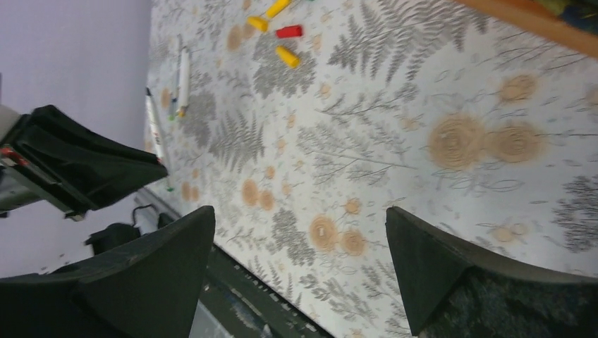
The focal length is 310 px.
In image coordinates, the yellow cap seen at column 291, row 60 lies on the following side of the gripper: left.
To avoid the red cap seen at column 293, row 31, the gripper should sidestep right.
